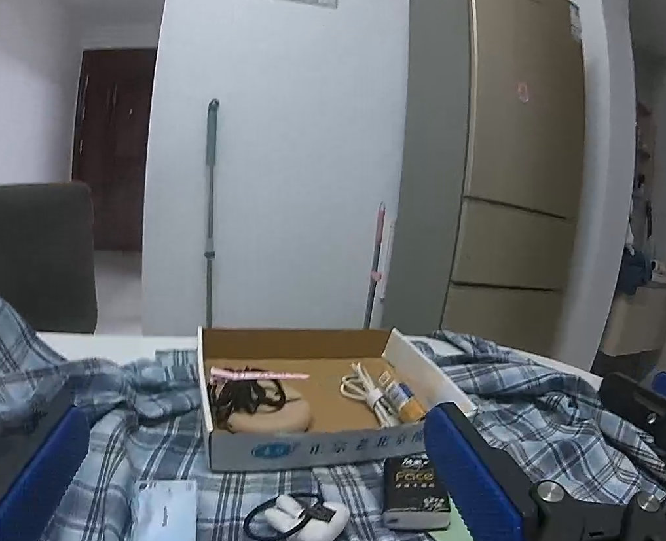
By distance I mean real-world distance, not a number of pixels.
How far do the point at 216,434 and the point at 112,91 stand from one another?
4.156 m

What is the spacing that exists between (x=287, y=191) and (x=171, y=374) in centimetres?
113.8

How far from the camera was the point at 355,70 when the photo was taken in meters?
1.412

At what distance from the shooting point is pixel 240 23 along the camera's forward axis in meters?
1.255

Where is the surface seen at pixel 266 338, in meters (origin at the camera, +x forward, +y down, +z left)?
(0.447, 0.077, 0.075)

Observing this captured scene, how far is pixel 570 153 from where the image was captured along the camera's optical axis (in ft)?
3.833

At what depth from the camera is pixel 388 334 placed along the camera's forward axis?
503mm

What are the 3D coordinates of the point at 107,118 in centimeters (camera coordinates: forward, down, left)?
(335.6, -156.9, 218.3)

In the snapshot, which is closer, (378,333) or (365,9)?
(378,333)

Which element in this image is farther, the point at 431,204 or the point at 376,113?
the point at 376,113

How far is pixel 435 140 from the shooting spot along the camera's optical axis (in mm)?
1276

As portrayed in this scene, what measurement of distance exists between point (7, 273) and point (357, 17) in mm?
1492

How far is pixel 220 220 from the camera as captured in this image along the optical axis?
1.407m

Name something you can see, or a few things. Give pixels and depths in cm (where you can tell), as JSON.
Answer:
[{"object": "fridge", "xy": [494, 161], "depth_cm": 109.4}, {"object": "black hair tie", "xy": [309, 514]}, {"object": "open cardboard box", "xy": [311, 446], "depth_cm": 28.4}, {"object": "black pack", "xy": [416, 485], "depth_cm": 25.7}, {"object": "dark chair", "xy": [33, 256], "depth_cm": 81.2}, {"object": "light blue tissue pack", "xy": [165, 534], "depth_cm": 17.0}]

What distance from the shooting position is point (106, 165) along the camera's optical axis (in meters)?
3.463

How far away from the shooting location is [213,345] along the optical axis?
426mm

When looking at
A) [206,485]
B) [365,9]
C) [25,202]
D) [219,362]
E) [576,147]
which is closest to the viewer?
[206,485]

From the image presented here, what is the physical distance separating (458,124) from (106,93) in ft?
11.936
